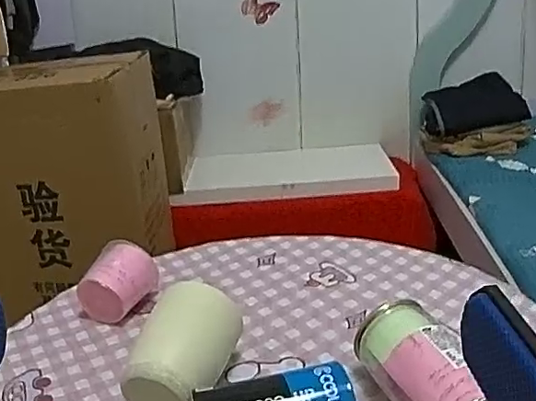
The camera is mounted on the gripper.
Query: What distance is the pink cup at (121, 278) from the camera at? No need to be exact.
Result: 55 centimetres.
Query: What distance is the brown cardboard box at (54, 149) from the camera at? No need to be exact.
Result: 120 centimetres.
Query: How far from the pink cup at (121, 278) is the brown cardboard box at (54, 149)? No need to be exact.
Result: 71 centimetres.
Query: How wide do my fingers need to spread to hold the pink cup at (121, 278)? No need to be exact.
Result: 6 centimetres.
